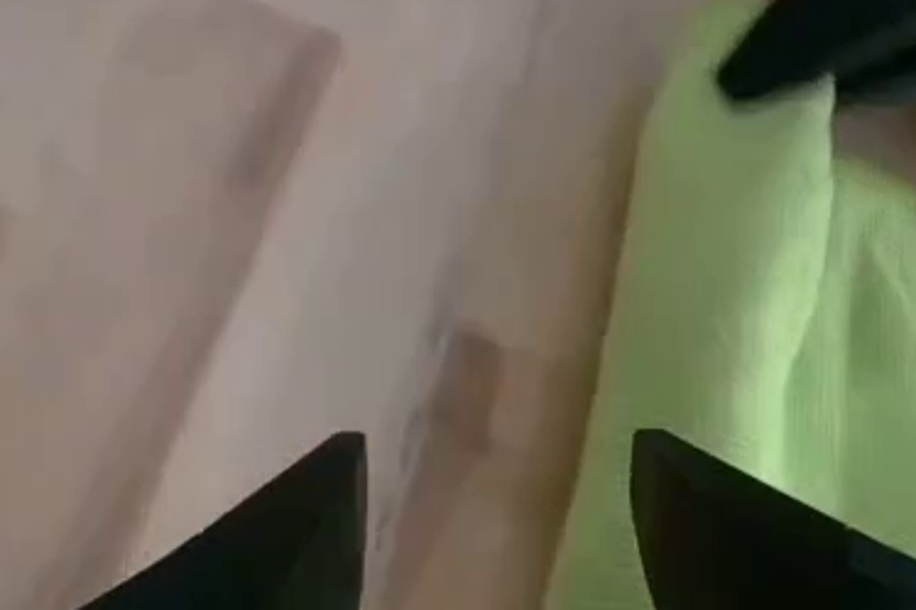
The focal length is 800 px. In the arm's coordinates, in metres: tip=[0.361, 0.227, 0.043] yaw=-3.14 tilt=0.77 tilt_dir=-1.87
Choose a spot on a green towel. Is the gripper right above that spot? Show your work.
Green towel: at (802, 275)
Spot straight below the gripper: (407, 513)
Offset right in the picture ≈ 0.075 m
Offset up in the picture ≈ 0.047 m
Picture right, in the arm's axes = (cos(yaw), sin(yaw)) = (cos(-3.14), sin(-3.14)) = (-1.000, -0.002)
Picture up, in the arm's axes = (-sin(yaw), cos(yaw)) = (0.002, -1.000)
Move = offset right · picture right + offset up · picture up = 0.075 · (-1.000, -0.002) + 0.047 · (0.002, -1.000) = (-0.075, -0.047) m
Target = tip + move = (0.361, 0.227) + (-0.075, -0.047) = (0.286, 0.180) m
Length of the move = √((-0.075)² + (-0.047)²) = 0.089 m
Lined up (within 0.02 m)? 0.089 ≥ 0.02, so no
